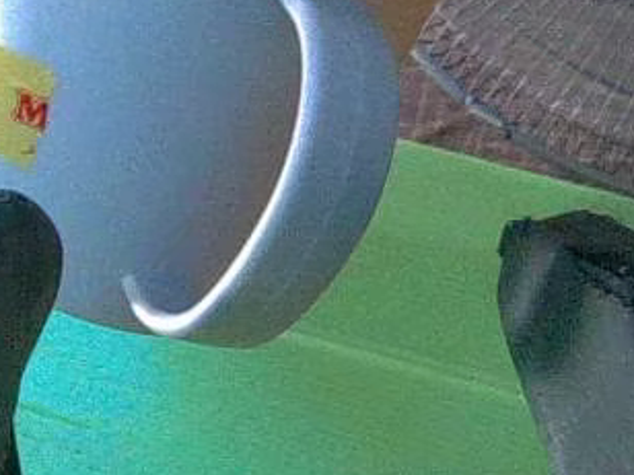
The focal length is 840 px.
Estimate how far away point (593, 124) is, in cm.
42.7
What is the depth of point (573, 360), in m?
0.09
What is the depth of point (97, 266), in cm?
14.3
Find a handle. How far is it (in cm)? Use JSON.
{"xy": [313, 221], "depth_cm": 10.7}
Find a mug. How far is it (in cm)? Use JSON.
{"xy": [171, 68], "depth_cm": 13.0}
